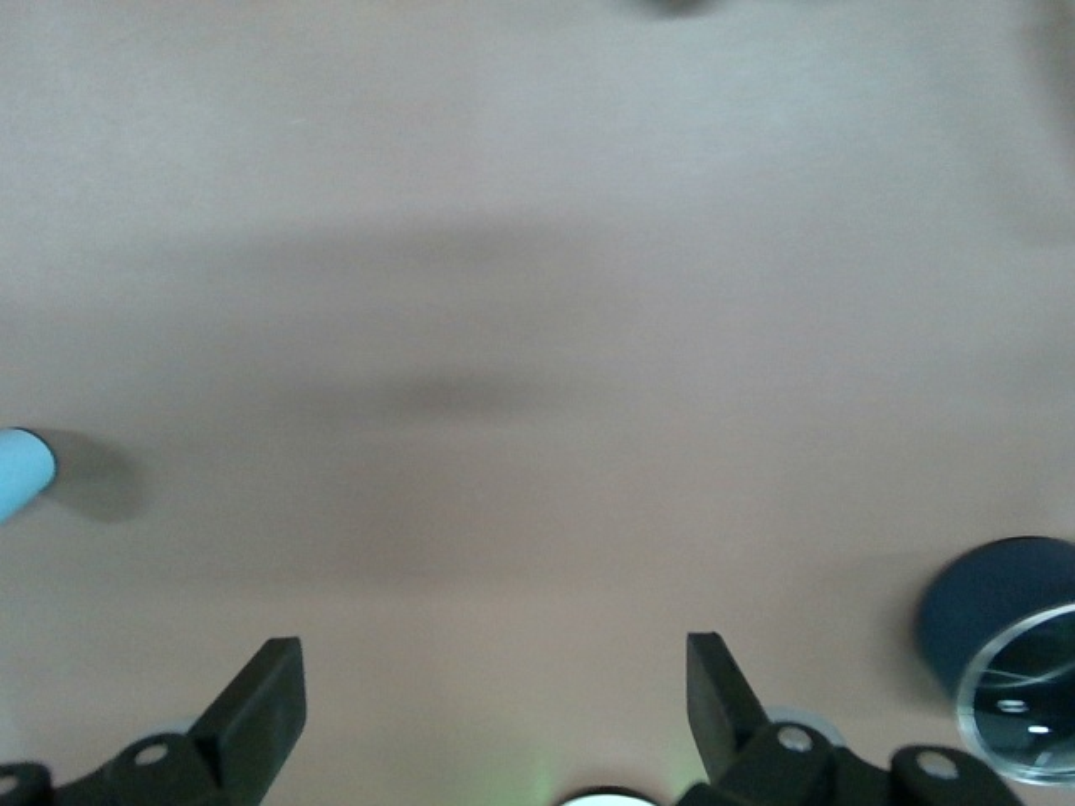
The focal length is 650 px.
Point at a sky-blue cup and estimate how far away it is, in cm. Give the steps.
Position in the image: (20, 474)
Edges: (28, 430), (28, 504)
Apparent size = 504 - 430 = 74 px
Physical size: about 6.1 cm
Depth = focal length * physical size / apparent size = 650 * 6.1 / 74 = 53.6 cm
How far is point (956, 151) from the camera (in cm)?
42.5
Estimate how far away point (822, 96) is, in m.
0.419
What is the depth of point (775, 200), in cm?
44.4
